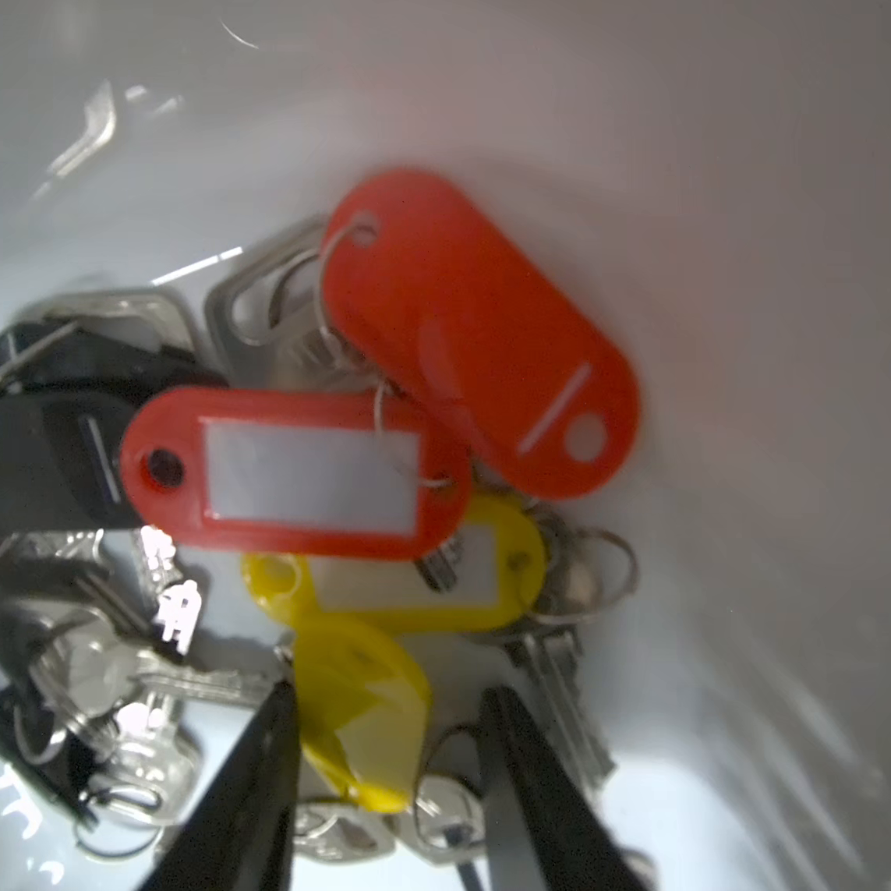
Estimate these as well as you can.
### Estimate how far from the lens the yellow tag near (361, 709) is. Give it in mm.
That's 85 mm.

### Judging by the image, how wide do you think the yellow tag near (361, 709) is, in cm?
Looks like 2.2 cm.

